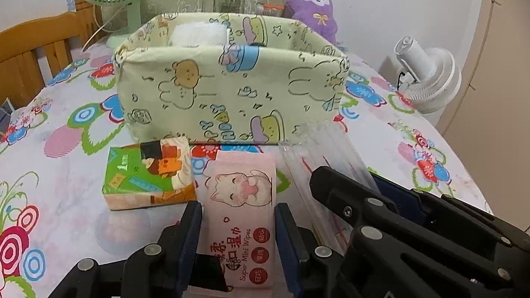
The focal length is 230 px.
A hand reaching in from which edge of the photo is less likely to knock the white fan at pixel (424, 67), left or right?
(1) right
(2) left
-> 2
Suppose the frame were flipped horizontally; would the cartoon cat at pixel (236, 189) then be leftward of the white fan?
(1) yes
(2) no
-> 2
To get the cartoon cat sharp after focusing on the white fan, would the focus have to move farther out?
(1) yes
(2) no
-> 2
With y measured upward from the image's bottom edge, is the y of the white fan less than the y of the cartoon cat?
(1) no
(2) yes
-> 1
